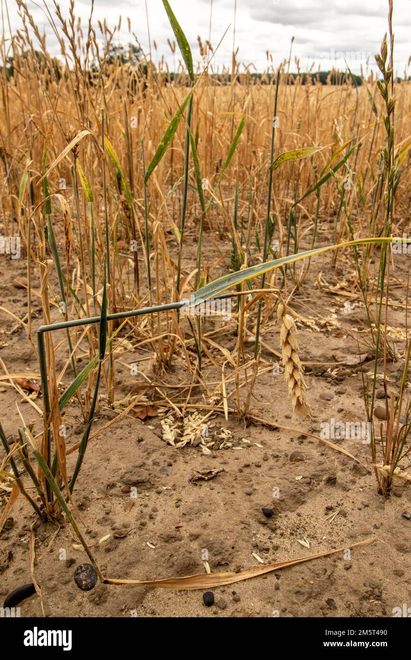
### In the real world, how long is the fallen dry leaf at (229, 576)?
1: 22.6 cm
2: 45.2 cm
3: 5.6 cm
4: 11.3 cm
1

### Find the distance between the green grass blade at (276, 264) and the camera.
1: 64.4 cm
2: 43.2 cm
2

